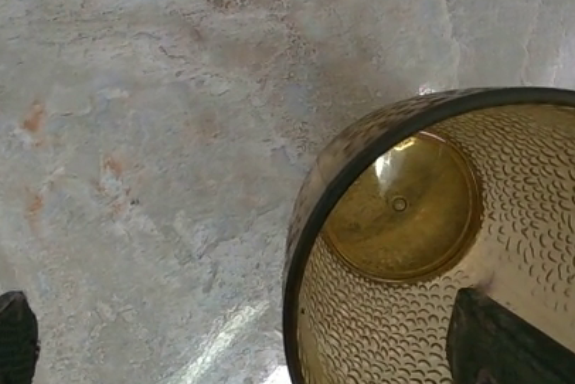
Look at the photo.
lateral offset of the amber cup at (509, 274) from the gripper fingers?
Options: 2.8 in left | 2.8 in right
2.8 in right

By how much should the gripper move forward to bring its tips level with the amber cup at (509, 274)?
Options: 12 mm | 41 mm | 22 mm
41 mm

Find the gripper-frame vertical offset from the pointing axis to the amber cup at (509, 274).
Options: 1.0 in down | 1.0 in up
1.0 in down

